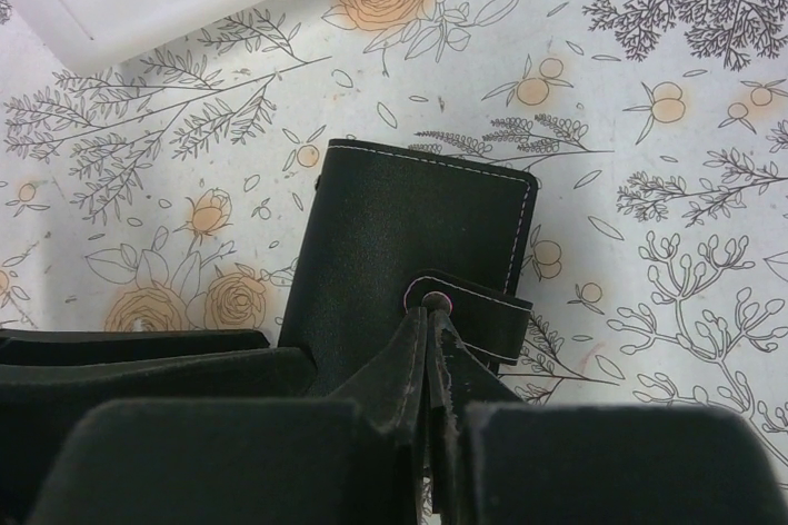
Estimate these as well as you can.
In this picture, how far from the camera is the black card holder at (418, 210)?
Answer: ~16.2 centimetres
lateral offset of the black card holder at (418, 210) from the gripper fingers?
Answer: 0.4 centimetres left
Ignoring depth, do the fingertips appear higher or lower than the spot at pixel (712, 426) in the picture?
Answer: higher
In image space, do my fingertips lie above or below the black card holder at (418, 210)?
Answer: below
